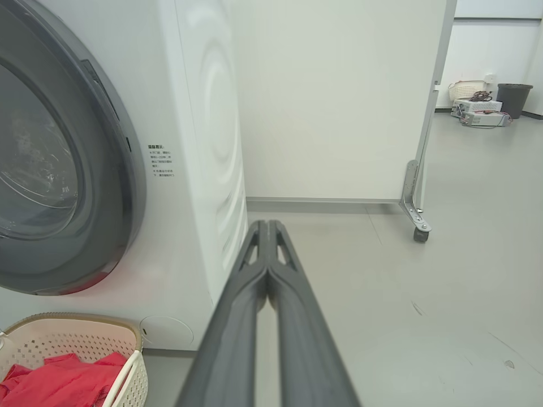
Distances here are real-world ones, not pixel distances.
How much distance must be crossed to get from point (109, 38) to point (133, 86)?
0.06 metres

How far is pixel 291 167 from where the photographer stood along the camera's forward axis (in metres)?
1.04

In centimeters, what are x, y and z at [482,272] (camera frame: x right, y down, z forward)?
(57.4, 18.9, 76.4)

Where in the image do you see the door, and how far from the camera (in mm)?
(121, 186), 356 mm

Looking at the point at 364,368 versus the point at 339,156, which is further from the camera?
the point at 339,156

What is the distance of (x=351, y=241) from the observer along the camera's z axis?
3.144 feet

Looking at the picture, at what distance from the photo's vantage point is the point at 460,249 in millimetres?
869

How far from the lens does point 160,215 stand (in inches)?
16.45

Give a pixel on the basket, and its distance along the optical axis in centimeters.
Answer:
[64, 331], 50.2 centimeters

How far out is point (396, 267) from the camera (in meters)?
0.81

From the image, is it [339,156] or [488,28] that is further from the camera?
[488,28]

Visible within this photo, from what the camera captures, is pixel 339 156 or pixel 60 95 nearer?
pixel 60 95

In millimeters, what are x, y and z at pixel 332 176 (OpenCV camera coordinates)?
(218, -97, 1045)

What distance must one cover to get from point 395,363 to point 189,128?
0.59 metres

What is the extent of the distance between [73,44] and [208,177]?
24.7cm

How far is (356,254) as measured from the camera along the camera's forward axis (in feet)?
2.92

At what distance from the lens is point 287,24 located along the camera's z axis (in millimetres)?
849

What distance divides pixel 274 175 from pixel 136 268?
2.243 ft

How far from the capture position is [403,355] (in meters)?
0.56
